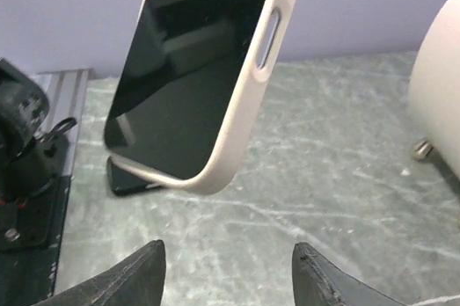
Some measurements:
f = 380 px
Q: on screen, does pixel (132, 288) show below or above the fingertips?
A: In the image, pixel (132, 288) is below the fingertips.
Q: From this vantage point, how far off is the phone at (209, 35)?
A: From the viewpoint of this photo, the phone is 0.128 meters away.
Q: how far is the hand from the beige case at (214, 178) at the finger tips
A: From the fingertips, the distance to the beige case at (214, 178) comes to 0.040 meters.
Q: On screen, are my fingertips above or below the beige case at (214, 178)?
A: The fingertips appear below the beige case at (214, 178) in the photo.
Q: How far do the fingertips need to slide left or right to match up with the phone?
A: The left-right offset of the phone with respect to the end effector is 0.006 meters left.
